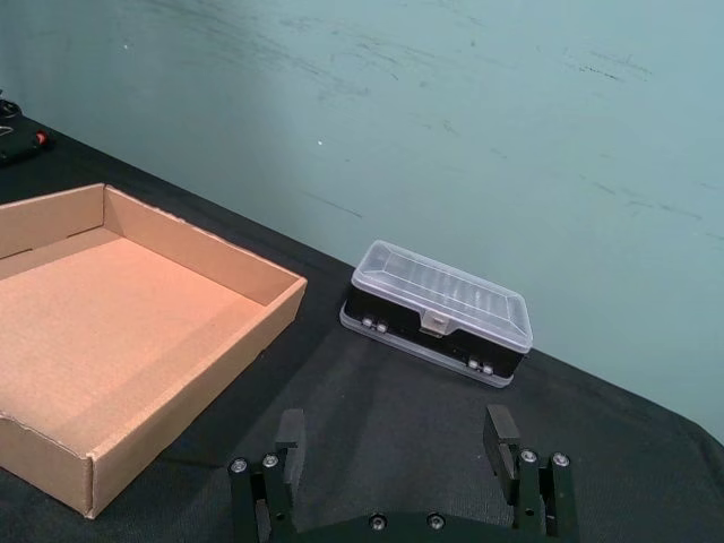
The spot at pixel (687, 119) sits 21.6 in from the camera.
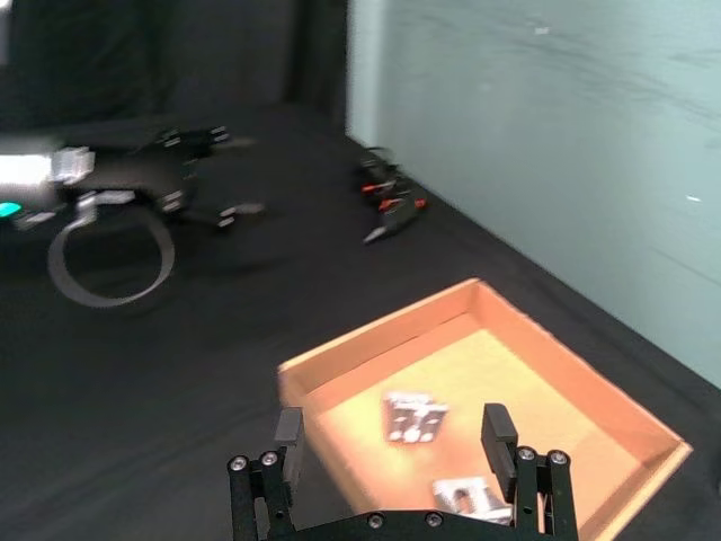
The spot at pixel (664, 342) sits 26.8 in from the camera.
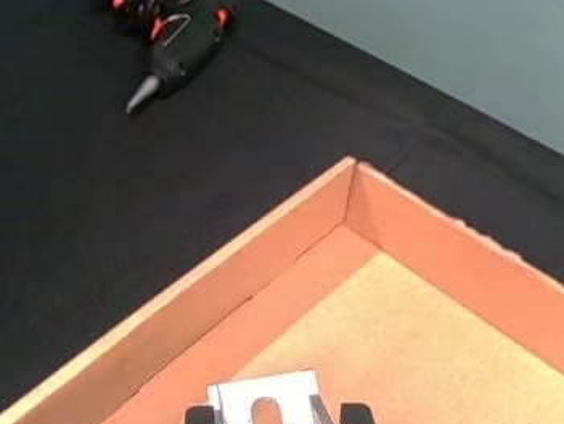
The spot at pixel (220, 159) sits 13.4 in from the camera.
